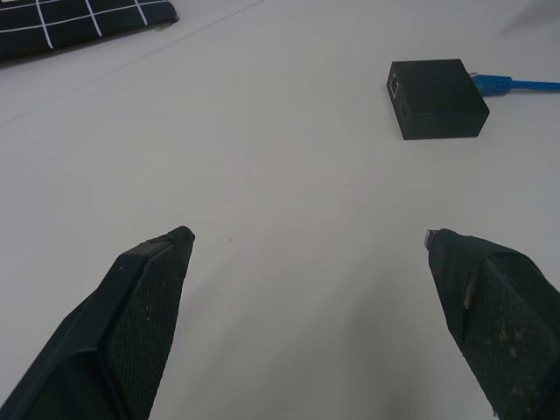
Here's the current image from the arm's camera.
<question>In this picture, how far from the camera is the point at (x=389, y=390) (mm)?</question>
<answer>~121 millimeters.</answer>
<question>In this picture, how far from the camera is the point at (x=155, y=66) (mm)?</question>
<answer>~272 millimeters.</answer>
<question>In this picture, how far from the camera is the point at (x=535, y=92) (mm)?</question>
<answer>~229 millimeters.</answer>
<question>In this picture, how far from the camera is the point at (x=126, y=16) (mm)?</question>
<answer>~312 millimeters.</answer>
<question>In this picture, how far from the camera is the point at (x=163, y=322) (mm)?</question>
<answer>~77 millimeters.</answer>
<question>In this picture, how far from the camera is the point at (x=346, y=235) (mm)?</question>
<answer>~169 millimeters.</answer>
